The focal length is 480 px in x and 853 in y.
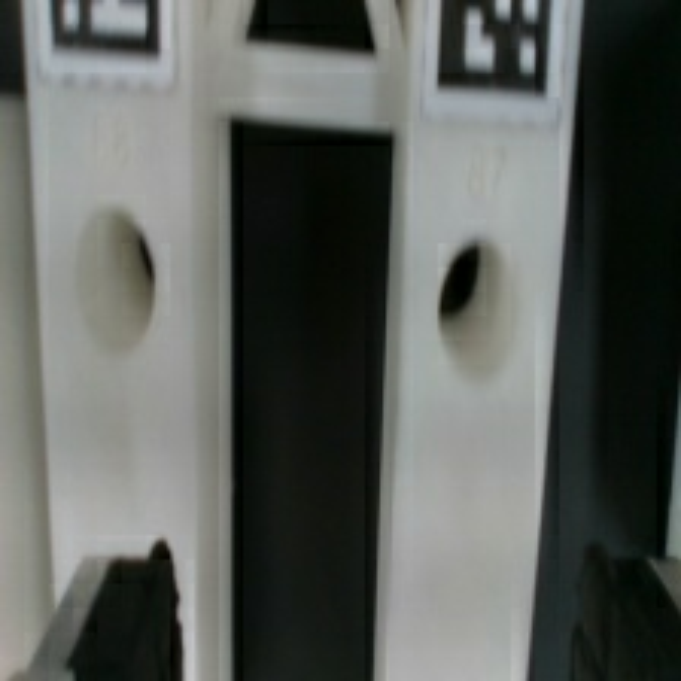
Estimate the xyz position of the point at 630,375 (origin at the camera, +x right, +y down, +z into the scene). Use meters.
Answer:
(0.077, 0.006, 0.130)

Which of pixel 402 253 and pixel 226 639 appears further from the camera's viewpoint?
pixel 226 639

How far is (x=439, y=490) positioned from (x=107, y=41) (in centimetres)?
8.4

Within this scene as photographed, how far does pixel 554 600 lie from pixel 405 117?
94 millimetres

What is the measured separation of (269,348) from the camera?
0.129 metres

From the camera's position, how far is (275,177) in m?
0.123

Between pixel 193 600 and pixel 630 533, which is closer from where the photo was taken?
pixel 193 600

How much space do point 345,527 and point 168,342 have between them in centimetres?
5.9

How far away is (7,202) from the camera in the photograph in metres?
0.106

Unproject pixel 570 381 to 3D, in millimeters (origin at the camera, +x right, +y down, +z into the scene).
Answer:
(61, 7, 130)

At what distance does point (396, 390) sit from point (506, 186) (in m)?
0.032

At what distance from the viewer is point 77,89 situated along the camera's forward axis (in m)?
0.094

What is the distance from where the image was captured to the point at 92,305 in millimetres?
100

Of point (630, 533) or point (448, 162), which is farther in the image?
point (630, 533)

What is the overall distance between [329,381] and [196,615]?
46 millimetres

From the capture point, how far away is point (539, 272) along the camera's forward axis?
98mm

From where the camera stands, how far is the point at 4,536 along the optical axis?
0.373 feet

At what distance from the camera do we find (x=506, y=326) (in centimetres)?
10.1

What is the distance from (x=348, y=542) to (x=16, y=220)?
3.64 inches

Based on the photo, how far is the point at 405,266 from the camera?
9.8cm

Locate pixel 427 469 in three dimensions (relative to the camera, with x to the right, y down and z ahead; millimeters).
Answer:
(18, 16, 103)
